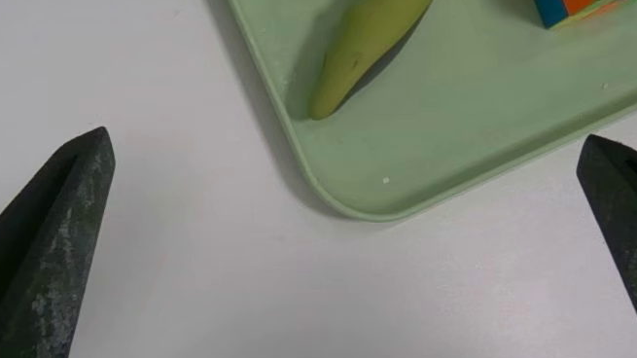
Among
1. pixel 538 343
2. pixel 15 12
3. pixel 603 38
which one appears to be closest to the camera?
pixel 15 12

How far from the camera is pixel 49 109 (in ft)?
0.82

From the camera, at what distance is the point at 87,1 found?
25.8 cm

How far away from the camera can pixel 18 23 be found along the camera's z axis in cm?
25.1

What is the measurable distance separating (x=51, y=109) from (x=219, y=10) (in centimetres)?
8.2

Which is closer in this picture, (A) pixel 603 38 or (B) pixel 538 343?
(B) pixel 538 343

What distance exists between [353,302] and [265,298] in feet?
0.12

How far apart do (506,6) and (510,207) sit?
0.312ft

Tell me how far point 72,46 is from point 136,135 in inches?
1.80

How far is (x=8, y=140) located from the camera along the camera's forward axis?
0.805 feet

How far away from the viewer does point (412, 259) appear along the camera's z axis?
0.28 m

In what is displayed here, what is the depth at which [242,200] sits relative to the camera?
0.863 ft

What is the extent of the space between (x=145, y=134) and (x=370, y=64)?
0.316 ft

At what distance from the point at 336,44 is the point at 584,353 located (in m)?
0.18

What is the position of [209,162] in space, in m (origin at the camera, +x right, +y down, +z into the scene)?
(-0.046, -0.007, 0.262)

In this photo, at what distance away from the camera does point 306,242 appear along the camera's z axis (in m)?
0.27

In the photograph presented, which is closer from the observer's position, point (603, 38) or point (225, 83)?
point (225, 83)

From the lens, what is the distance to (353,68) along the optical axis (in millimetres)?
249

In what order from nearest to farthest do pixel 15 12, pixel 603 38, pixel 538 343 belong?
1. pixel 15 12
2. pixel 538 343
3. pixel 603 38

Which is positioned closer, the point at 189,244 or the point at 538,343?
the point at 189,244

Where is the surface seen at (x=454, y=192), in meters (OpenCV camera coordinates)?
(0.058, 0.006, 0.271)

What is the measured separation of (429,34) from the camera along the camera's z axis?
287mm

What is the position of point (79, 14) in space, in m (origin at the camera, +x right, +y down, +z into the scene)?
(-0.100, -0.069, 0.257)
